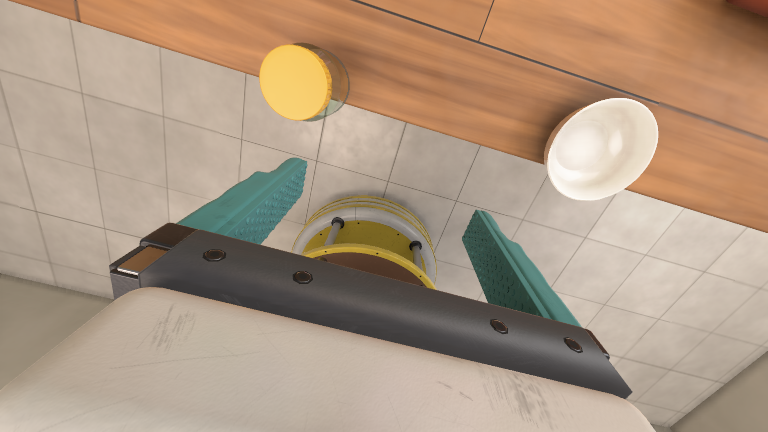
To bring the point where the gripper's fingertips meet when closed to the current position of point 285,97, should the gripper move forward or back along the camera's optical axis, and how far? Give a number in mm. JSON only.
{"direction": "forward", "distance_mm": 70}

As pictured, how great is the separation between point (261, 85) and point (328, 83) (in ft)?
0.20

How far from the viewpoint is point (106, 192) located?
48.81 inches

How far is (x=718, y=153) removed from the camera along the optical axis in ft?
1.18

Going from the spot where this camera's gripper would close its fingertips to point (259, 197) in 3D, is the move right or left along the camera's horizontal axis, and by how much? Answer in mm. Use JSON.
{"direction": "left", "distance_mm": 55}

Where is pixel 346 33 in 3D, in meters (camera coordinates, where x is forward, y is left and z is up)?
(0.319, 0.042, 0.205)

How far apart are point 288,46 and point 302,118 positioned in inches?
2.27

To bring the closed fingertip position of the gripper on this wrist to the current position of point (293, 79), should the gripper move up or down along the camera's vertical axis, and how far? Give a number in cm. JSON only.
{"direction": "up", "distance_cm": 11.1}

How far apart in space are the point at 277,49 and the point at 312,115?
58mm

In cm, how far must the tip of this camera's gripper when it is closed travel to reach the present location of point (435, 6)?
25.3

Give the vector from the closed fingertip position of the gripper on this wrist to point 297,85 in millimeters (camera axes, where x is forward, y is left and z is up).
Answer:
(66, 80, 106)

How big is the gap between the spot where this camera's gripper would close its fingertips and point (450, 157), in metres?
0.99

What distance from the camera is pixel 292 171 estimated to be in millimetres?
153

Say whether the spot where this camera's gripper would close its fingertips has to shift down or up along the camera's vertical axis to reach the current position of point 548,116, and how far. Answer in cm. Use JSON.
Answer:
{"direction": "up", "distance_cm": 11.3}

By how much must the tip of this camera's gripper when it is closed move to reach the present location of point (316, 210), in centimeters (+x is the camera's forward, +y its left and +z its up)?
(105.1, 29.7, 1.5)

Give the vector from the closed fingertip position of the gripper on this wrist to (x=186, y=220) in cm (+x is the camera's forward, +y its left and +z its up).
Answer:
(-9.5, 6.6, -1.1)

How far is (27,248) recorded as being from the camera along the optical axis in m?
1.39

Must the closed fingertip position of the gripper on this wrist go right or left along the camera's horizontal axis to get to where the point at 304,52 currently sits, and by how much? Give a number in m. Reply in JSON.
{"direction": "left", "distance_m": 0.070}

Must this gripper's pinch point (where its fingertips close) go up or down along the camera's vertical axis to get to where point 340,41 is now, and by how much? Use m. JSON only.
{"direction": "up", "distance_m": 0.189}

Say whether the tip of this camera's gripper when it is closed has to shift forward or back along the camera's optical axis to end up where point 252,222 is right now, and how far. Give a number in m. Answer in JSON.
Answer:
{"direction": "back", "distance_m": 0.076}
